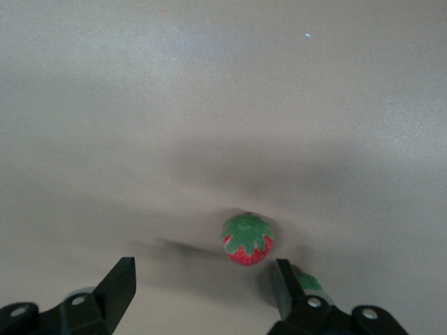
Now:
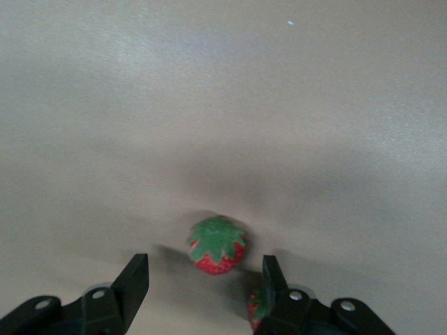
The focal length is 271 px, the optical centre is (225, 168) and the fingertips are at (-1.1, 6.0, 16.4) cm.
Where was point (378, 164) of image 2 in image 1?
[391, 160]
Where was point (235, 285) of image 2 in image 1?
[264, 273]
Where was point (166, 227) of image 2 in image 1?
[199, 225]
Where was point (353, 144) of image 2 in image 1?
[368, 143]
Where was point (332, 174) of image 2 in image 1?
[349, 170]
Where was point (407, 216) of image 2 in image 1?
[420, 207]
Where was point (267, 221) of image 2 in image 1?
[290, 216]
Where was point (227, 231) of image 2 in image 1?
[257, 226]
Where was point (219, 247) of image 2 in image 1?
[252, 240]
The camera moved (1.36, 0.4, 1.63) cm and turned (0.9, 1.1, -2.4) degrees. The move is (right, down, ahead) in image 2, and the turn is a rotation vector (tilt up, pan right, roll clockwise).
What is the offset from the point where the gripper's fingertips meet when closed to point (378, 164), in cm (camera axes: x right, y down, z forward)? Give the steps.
In image 1: (391, 160)
Lens distortion: small
Corrected for the turn = (391, 160) rotated by (-0.9, -1.1, 2.4) degrees = (384, 171)
Shift in y = 171 - 164 = 7 px, too small to triangulate
Depth: about 15.2 cm
Right of the camera = (x - centre x) * depth / focal length = (378 - 225) * 15.2 / 271 = 8.6 cm
Down from the camera = (y - centre y) * depth / focal length = (164 - 168) * 15.2 / 271 = -0.2 cm
Offset = (right, down, depth) - fingertips = (8.6, -0.2, 15.2) - (-1.1, 6.0, 16.4) = (9.7, -6.2, -1.2) cm
If I closed now, would that point be between the fingertips? no
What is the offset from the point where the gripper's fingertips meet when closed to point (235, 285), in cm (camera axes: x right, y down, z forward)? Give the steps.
In image 1: (264, 273)
Lens distortion: small, but the point shifts too little to triangulate reliably
Depth: about 17.3 cm
Right of the camera = (x - centre x) * depth / focal length = (235 - 225) * 17.3 / 271 = 0.6 cm
Down from the camera = (y - centre y) * depth / focal length = (285 - 168) * 17.3 / 271 = 7.5 cm
Offset = (right, down, depth) - fingertips = (0.6, 7.5, 17.3) - (-1.1, 6.0, 16.4) = (1.7, 1.5, 0.9) cm
If I closed now, would that point be between the fingertips? maybe
